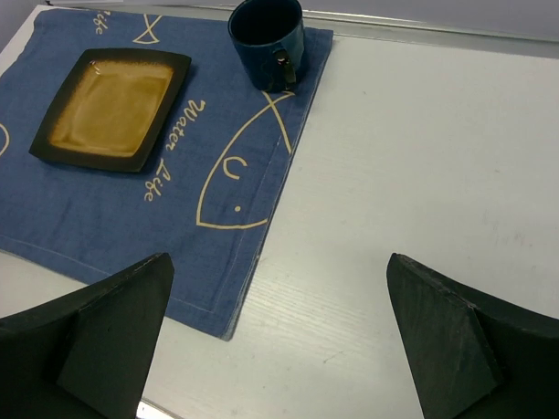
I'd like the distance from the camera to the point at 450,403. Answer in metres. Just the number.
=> 0.093
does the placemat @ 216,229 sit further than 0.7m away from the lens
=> Nope.
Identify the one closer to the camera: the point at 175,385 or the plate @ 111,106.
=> point at 175,385
